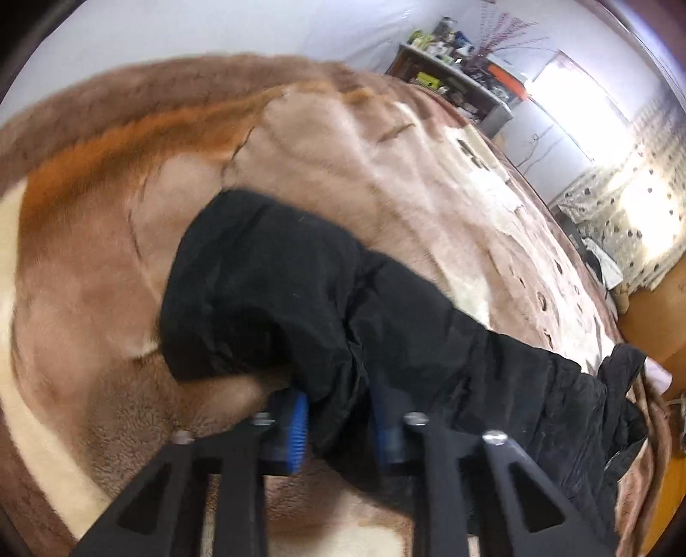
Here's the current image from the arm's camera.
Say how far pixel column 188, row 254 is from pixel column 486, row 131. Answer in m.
Roughly 1.684 meters.
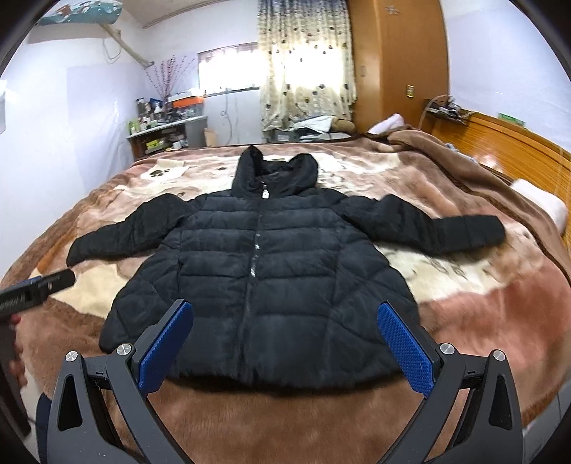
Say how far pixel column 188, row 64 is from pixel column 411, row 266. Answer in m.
Roughly 2.537 meters.
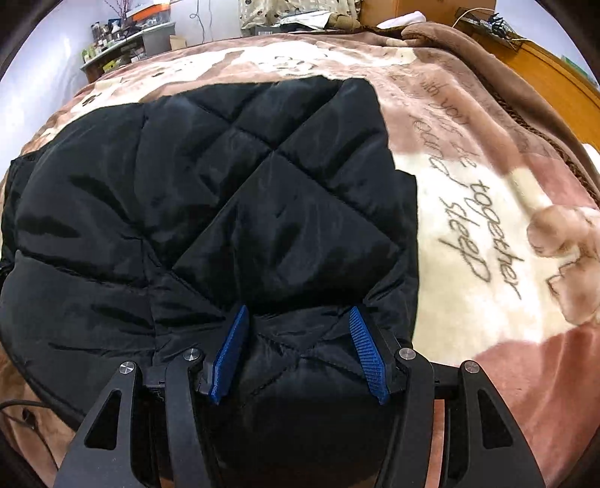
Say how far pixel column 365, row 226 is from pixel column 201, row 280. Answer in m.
Roughly 0.096 meters.
